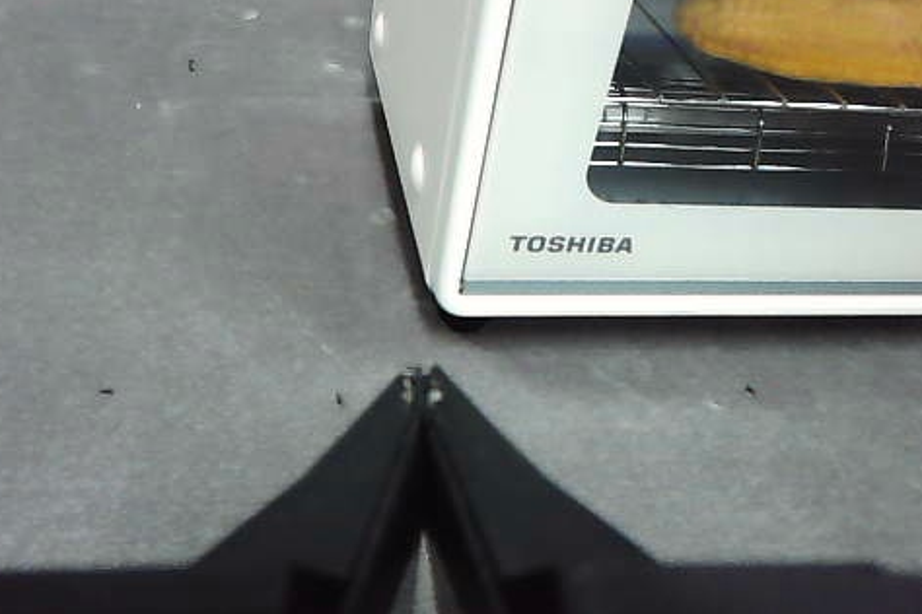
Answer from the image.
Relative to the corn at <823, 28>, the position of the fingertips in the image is lower.
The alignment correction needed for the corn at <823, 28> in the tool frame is 4.4 inches right and 1.3 inches up.
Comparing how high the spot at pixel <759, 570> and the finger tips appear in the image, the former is lower.
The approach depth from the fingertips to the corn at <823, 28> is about 5.9 inches.
